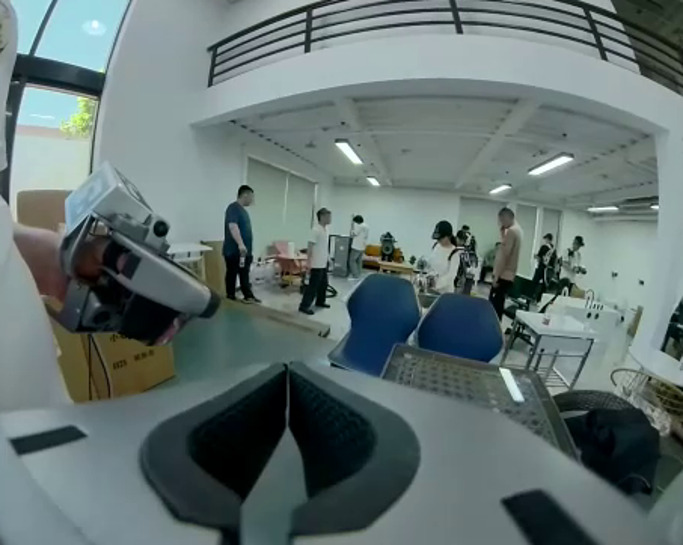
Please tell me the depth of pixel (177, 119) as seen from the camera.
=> 1.96 metres
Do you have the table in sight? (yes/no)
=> Yes
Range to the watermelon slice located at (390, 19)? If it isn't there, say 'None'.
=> None
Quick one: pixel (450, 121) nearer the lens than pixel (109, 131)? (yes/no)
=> No
